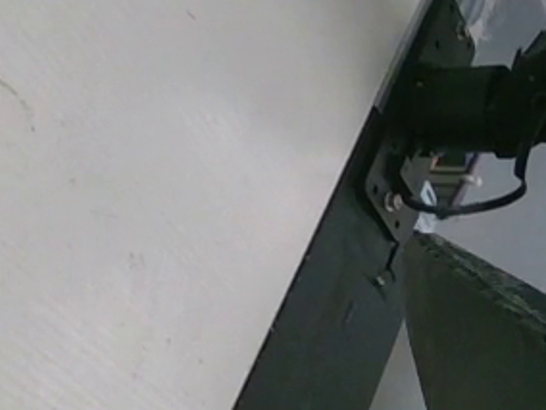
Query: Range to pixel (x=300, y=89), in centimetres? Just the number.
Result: 50.9
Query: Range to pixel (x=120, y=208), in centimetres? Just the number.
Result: 39.4
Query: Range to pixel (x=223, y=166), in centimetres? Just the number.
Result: 45.4
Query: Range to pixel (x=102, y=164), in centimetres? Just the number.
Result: 38.3
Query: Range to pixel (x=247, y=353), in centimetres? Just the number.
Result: 47.9
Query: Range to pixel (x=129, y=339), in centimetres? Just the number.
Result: 40.4
